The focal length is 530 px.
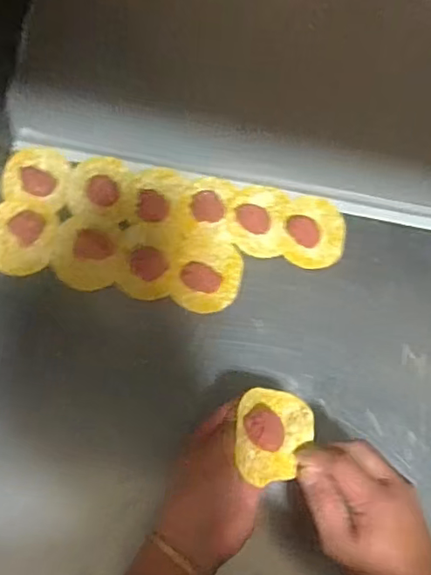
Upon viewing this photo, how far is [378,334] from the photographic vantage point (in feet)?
1.941

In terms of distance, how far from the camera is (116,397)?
0.540 metres

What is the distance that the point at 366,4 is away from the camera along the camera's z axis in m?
0.803

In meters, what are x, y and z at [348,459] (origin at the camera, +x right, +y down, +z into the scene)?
(0.105, 0.134, 0.403)

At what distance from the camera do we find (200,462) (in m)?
0.422

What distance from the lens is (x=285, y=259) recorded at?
24.18 inches

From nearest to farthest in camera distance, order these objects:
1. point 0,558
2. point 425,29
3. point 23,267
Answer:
1. point 0,558
2. point 23,267
3. point 425,29

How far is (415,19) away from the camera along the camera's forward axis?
790 mm

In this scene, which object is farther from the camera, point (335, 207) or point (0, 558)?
point (335, 207)

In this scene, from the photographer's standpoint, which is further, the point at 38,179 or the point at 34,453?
the point at 38,179

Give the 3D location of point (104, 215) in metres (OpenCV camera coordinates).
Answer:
(-0.122, -0.076, 0.602)

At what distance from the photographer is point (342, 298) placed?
0.603 meters

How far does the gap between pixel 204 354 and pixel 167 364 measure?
0.040 metres

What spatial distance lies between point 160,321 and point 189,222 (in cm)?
11.7

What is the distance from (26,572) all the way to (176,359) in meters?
0.257

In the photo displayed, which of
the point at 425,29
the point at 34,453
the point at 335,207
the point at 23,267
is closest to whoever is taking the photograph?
the point at 34,453

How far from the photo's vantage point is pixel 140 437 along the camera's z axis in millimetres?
525

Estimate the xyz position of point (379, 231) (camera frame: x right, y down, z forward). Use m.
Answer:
(0.183, -0.059, 0.632)

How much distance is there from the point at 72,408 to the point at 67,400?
1.0 centimetres

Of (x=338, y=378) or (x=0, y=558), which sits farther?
(x=338, y=378)

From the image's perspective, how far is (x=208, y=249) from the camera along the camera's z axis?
60.4cm

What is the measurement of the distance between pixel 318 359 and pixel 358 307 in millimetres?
75

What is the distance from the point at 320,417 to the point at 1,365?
337 mm
